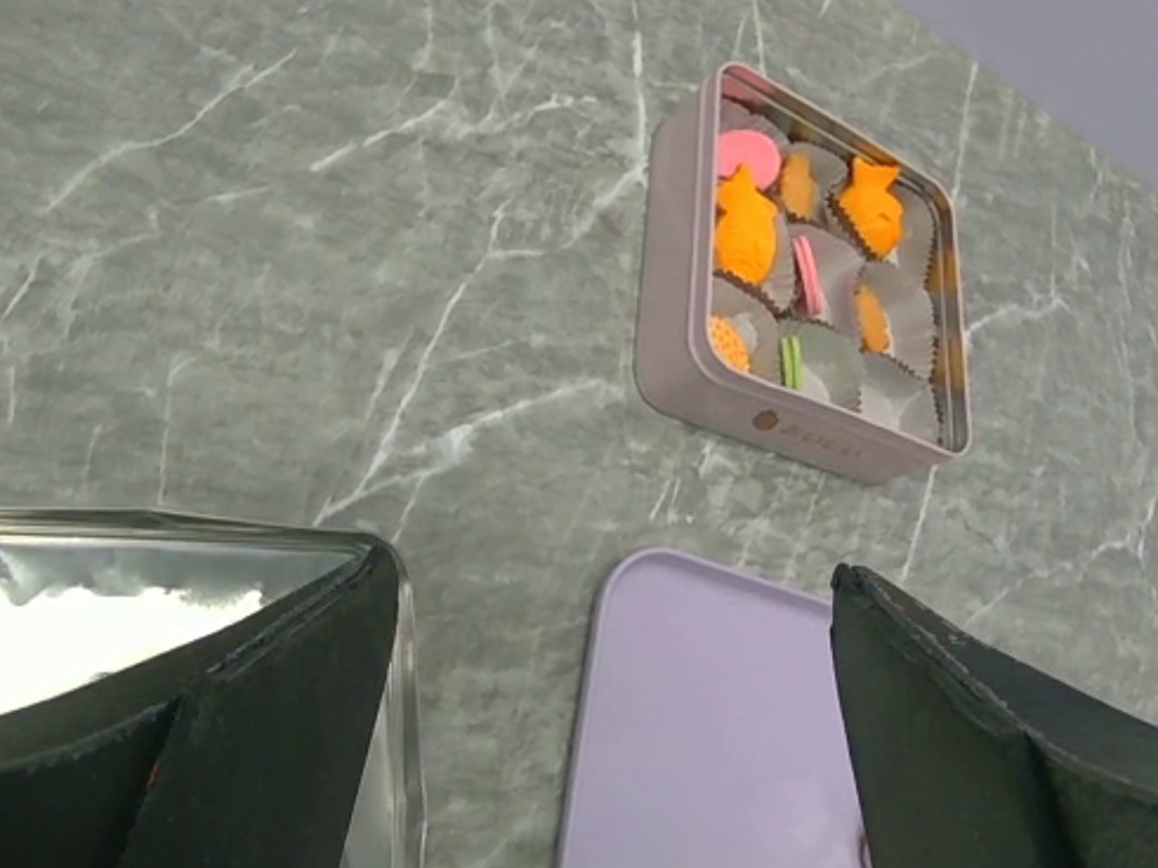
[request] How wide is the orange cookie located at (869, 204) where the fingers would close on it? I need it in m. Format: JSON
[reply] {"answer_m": 0.039}
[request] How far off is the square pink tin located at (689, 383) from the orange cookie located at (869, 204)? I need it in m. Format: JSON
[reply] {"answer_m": 0.194}
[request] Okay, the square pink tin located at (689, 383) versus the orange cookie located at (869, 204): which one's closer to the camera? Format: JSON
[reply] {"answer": "square pink tin"}
